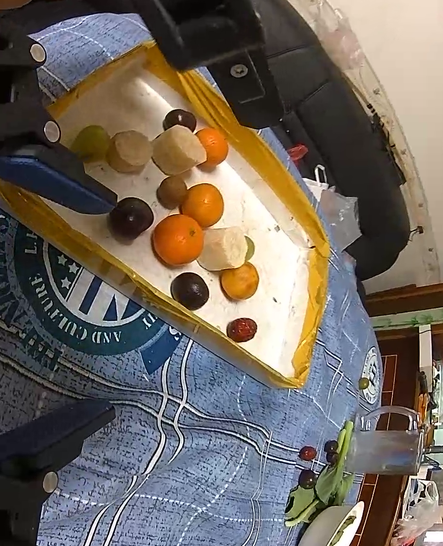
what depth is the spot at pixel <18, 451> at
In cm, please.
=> 5.3 centimetres
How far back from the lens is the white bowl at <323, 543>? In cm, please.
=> 25.0 centimetres
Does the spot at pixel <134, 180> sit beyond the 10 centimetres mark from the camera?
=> yes
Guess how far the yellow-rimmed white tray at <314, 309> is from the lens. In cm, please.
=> 31.6 centimetres
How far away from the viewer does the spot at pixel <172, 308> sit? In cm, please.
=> 17.1 centimetres
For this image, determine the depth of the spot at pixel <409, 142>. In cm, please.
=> 103.4 centimetres
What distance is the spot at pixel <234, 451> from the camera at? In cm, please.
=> 18.9 centimetres
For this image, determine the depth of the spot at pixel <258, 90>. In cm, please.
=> 8.3 centimetres
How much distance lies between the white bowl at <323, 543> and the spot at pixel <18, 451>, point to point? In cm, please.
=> 40.7 centimetres
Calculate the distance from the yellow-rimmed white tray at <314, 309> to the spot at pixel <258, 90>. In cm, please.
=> 26.8 centimetres
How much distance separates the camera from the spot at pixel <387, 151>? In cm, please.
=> 104.0 centimetres
